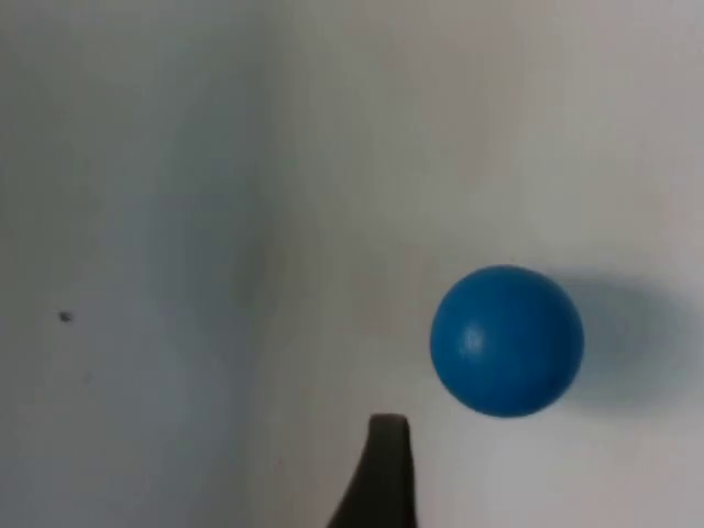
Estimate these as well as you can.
What's farther from the viewpoint: pixel (400, 395) or the ball @ (506, 340)?

Between pixel (400, 395) and the ball @ (506, 340), the more distant from the lens is pixel (400, 395).

How far back from the lens is pixel (296, 83)?

Along the camera's viewing axis, pixel (296, 83) is 22.2 centimetres out.

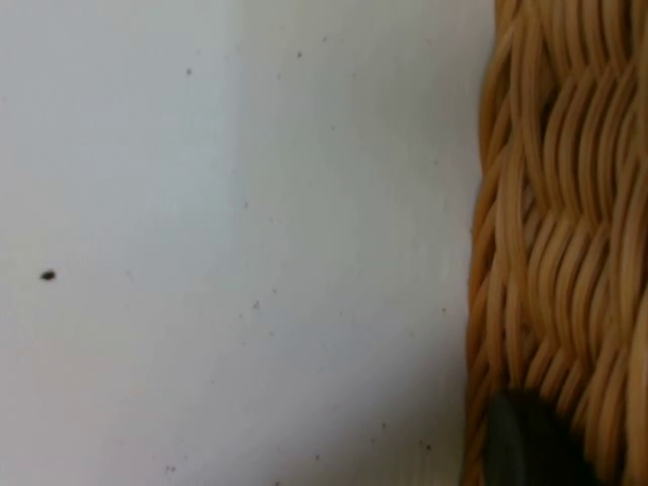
How far back from the lens is pixel (359, 312)?

Along the camera's viewing axis, pixel (359, 312) is 15.6 centimetres out.

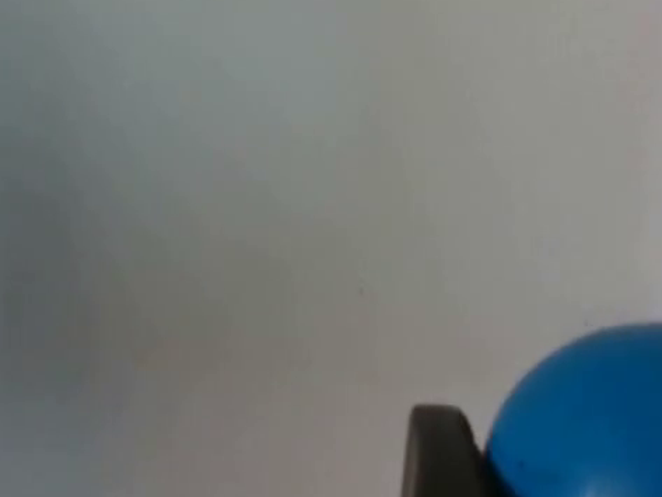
How far back from the lens is the blue ball @ (620, 445)?

Along the camera's viewing axis, the blue ball @ (620, 445) is 9.6 centimetres out.

